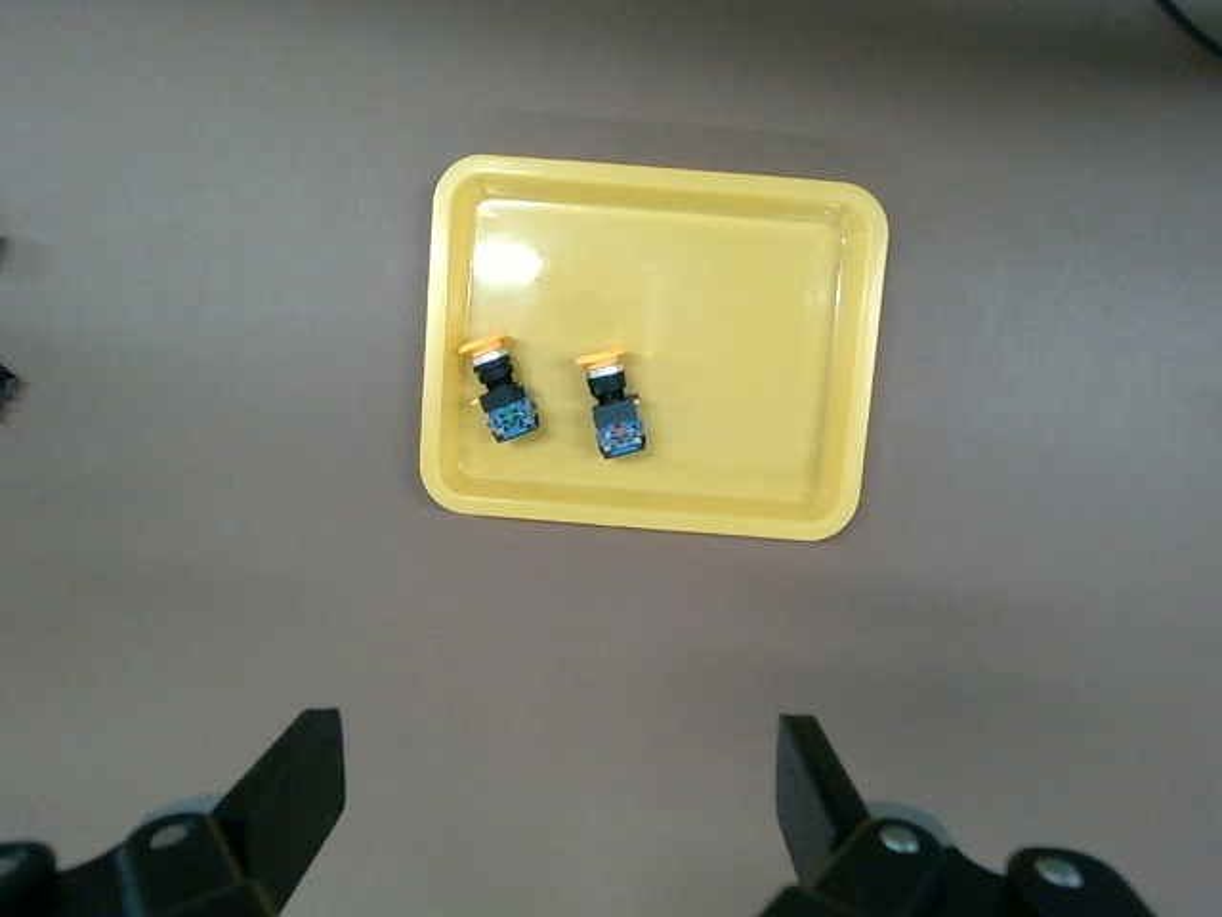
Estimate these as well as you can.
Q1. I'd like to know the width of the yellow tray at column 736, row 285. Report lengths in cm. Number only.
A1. 33

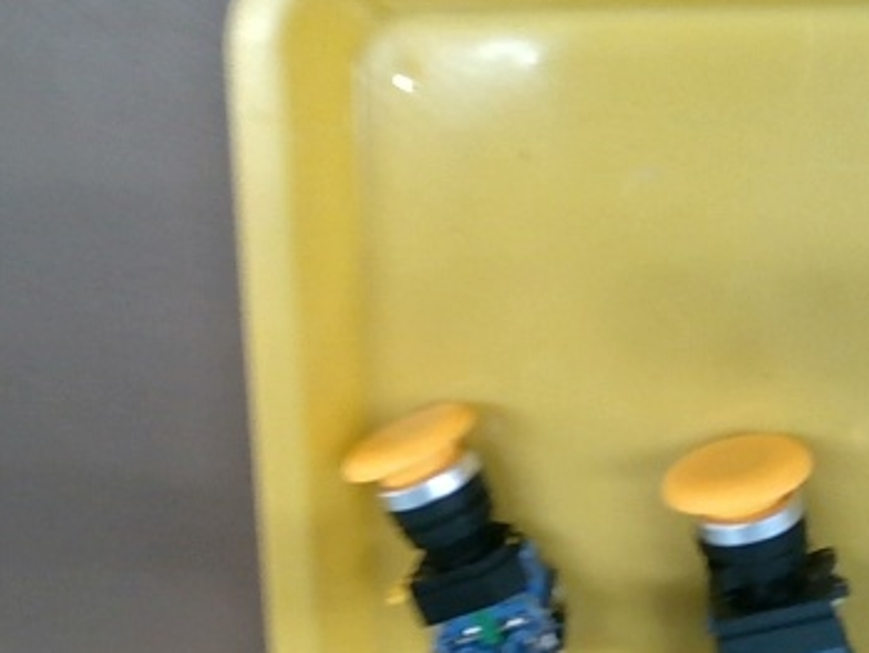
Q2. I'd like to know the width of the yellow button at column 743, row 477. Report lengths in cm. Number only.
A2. 4

